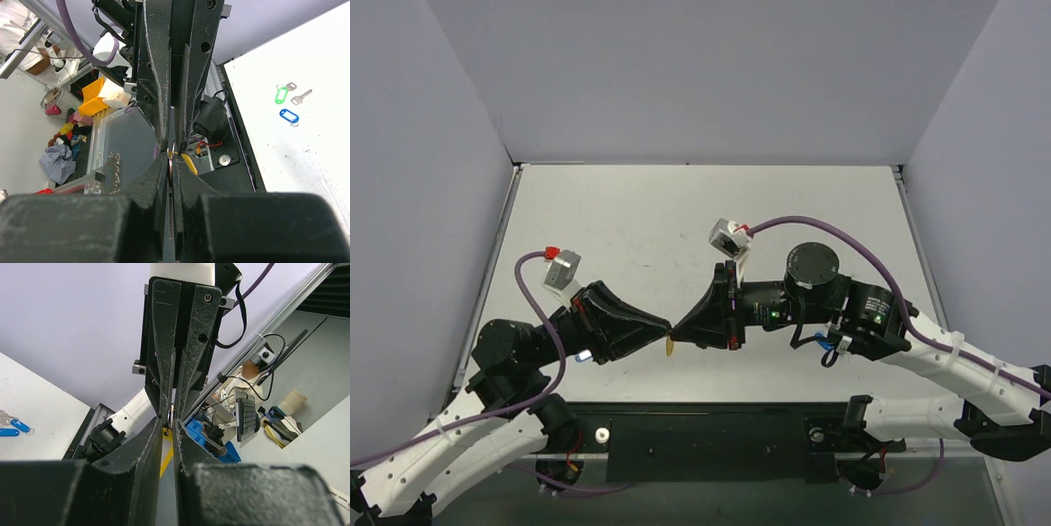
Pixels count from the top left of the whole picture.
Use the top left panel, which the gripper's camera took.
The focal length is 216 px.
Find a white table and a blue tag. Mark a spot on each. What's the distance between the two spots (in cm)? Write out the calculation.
White table: pixel (306, 142), depth ~ 47.0 cm
Blue tag: pixel (289, 115), depth ~ 51.6 cm
Gap in the image plane ~ 6.3 cm
Depth gap = 51.6 - 47.0 = 4.6 cm
Total distance = sqrt(gap in the image plane**2 + depth gap**2) = sqrt(6.3**2 + 4.6**2) = 7.8 cm
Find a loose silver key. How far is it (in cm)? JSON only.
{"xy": [302, 97], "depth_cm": 51.9}
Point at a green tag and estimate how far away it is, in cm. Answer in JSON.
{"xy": [281, 95], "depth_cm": 55.1}
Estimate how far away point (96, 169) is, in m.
0.803
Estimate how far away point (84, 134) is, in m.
2.463
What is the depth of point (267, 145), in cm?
51.4
